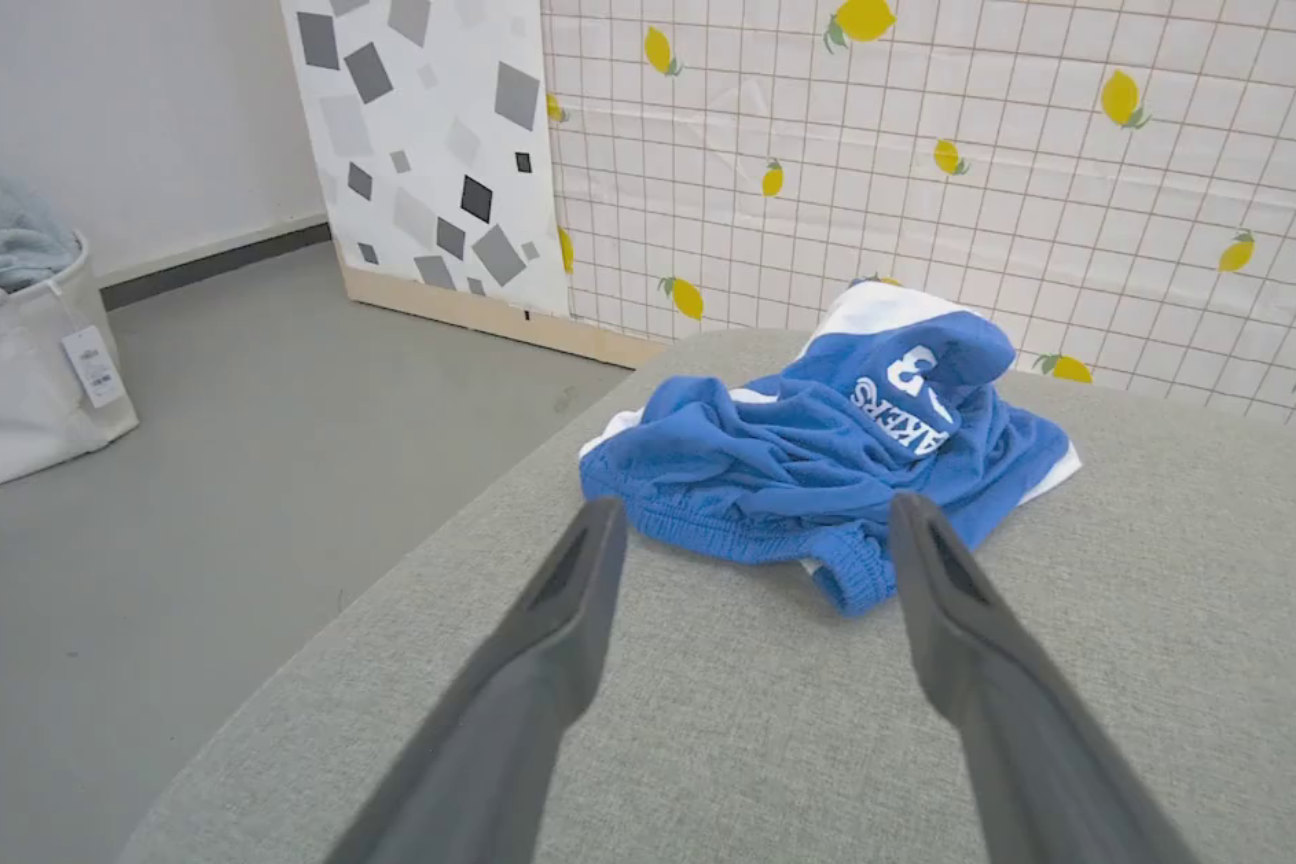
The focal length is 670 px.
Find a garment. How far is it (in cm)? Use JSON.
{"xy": [753, 471], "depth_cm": 27.5}
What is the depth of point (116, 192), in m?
1.258
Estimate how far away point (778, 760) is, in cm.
21.5
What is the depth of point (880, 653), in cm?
24.6
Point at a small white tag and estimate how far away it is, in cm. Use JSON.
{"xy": [81, 345], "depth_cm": 89.5}
